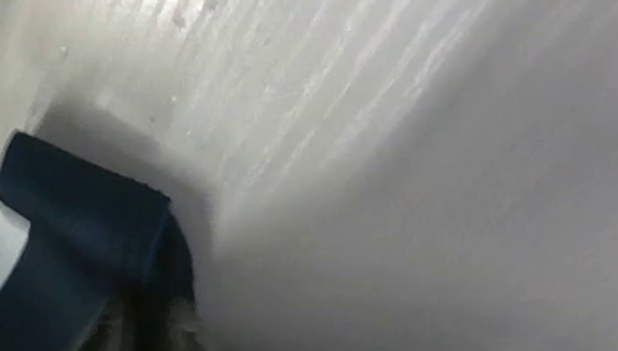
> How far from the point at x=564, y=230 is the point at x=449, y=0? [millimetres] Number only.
40
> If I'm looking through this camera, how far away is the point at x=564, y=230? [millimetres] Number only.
129
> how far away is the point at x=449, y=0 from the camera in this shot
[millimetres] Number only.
119
